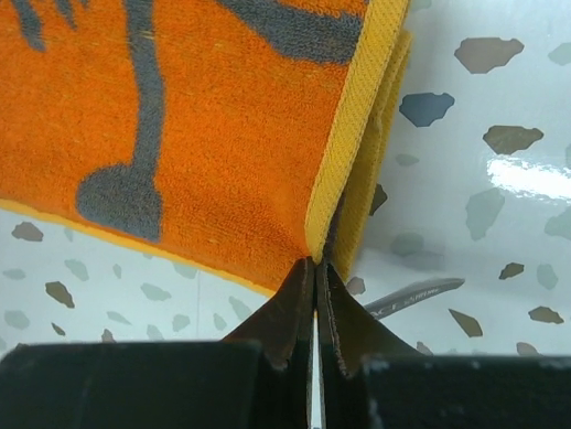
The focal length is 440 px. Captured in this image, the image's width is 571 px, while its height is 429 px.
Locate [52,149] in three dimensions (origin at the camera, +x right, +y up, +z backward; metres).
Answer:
(-0.098, 0.027, -0.190)

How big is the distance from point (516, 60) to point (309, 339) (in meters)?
0.117

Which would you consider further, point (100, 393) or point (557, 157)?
point (557, 157)

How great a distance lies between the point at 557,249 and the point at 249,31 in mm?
138

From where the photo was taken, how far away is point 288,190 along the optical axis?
157 millimetres

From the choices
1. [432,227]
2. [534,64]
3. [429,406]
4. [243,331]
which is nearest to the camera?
[429,406]

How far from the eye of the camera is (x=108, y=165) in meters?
0.184

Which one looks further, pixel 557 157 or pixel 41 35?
pixel 41 35

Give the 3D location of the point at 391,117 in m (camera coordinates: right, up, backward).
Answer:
(0.037, 0.034, -0.149)

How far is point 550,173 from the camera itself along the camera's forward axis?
147 mm

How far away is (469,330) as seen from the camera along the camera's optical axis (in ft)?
0.596

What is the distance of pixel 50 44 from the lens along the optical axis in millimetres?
176

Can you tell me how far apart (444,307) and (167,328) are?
0.145m

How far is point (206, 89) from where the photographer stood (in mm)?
159

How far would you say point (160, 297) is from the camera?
23.1 cm

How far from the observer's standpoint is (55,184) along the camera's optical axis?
0.193 meters

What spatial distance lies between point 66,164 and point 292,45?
111 mm

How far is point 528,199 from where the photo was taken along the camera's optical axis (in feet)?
0.503

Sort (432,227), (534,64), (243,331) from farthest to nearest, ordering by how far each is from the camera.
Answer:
(432,227), (534,64), (243,331)

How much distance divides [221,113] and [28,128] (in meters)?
0.091

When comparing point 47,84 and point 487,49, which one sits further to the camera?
point 47,84

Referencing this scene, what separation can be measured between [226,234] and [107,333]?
131 millimetres

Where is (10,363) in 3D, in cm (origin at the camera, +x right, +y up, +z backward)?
(-2.2, -1.2, -3.5)
